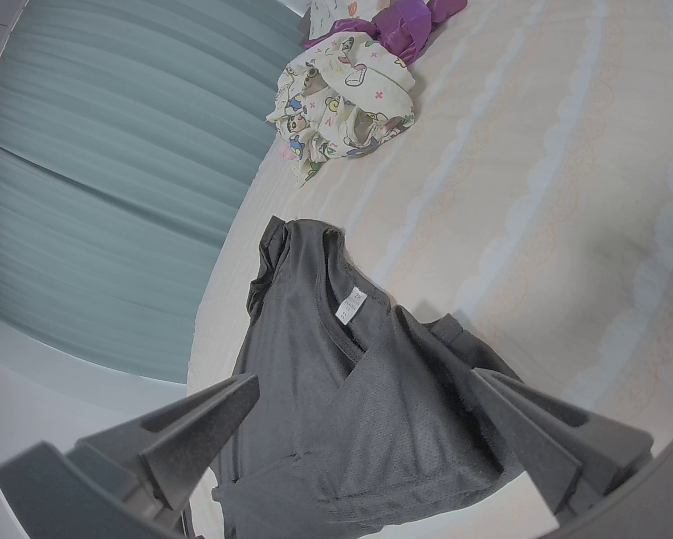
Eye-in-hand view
Say the depth of the spot at pixel (310, 87).
A: 26.2 centimeters
B: 14.8 centimeters
C: 46.3 centimeters
A
What's the distance to the spot at pixel (154, 226) from the camera position?
A: 134.7 centimeters
B: 70.0 centimeters
A
Can you see whether the spot at pixel (239, 261) or the spot at pixel (518, 218) is farther from the camera?
A: the spot at pixel (518, 218)
B: the spot at pixel (239, 261)
B
Give me the range from the camera to the spot at pixel (379, 101).
A: 19.0 centimeters
B: 30.6 centimeters
A
Find the real distance, not the image one, between the spot at pixel (154, 226) and the spot at pixel (310, 87).
A: 39.6 centimeters
B: 330.8 centimeters
C: 163.0 centimeters
D: 80.3 centimeters
C
